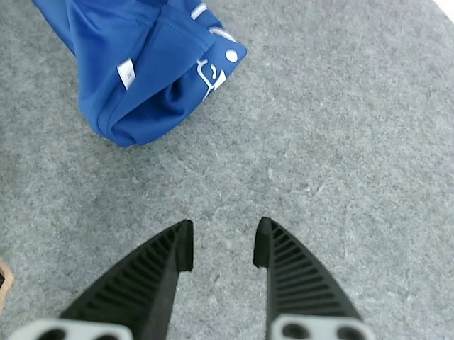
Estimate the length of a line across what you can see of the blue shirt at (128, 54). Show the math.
Real span ≈ 13.3 cm
Edge pixels: (78, 77), (215, 16)
Span in pixels = √((215 - 78)² + (77 - 16)²) = 150 px
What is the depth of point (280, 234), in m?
0.122
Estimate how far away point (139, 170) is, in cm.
27.3
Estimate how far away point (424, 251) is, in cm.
29.8
